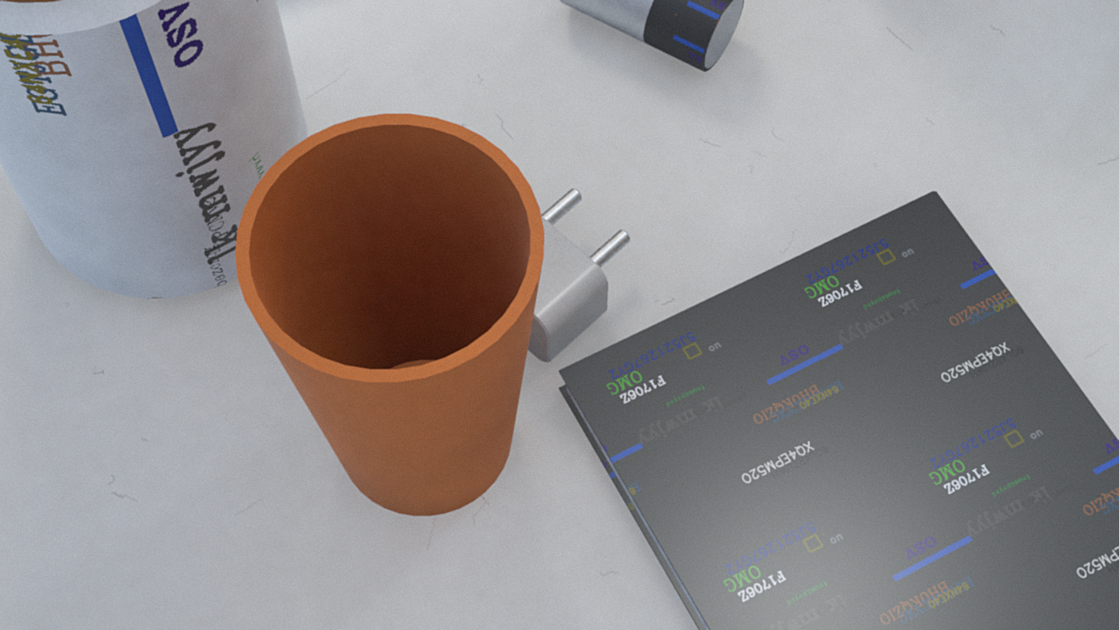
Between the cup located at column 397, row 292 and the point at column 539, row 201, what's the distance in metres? 0.073 m.
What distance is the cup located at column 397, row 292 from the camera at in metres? 0.451 m.
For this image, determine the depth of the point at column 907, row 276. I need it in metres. 0.482 m.
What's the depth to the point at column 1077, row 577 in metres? 0.442 m.
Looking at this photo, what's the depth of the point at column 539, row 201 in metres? 0.508 m.
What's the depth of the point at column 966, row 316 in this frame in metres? 0.476 m.
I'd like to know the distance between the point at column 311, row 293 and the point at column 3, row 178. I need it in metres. 0.139 m.
